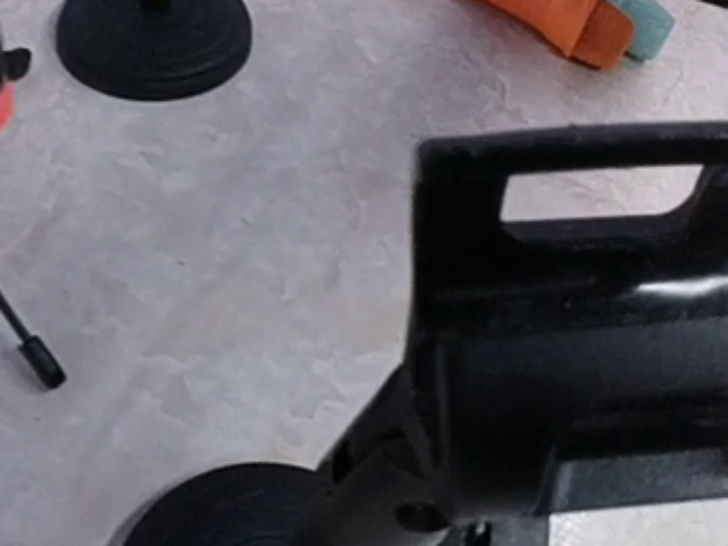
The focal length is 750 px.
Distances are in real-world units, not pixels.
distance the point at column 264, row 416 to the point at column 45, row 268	11 cm
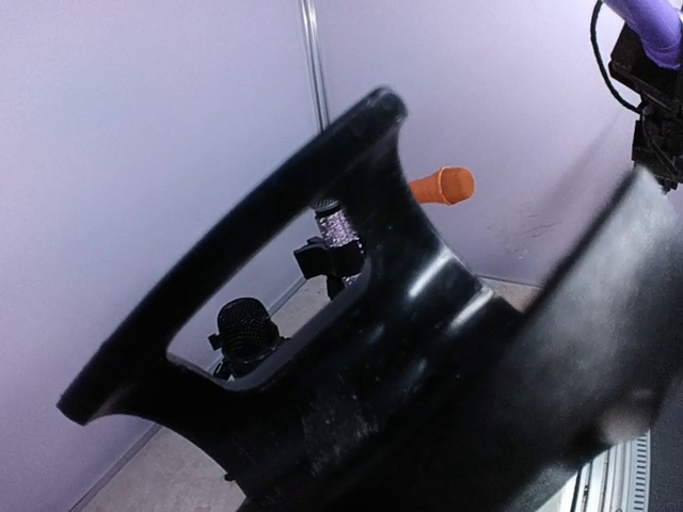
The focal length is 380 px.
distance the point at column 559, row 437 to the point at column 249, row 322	25 cm
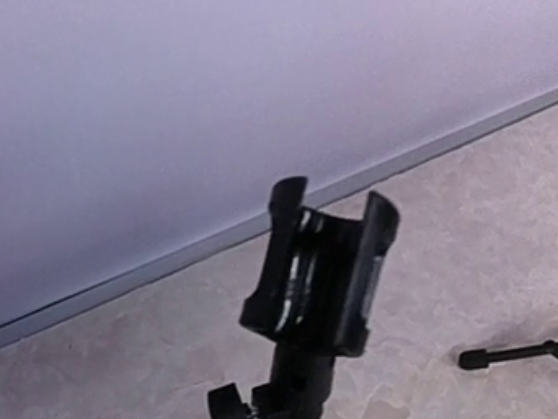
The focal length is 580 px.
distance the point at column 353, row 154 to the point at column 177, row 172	19 cm
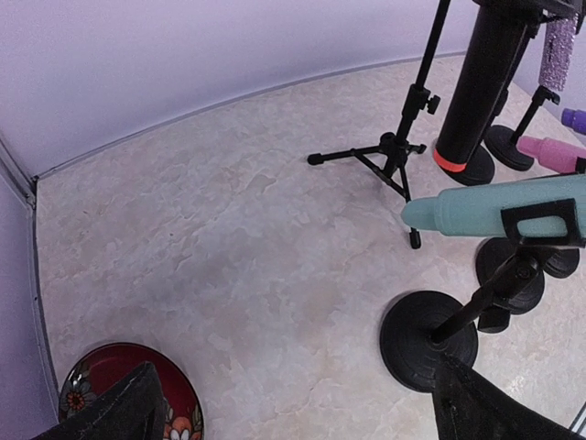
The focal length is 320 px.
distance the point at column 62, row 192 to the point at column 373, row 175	47 cm
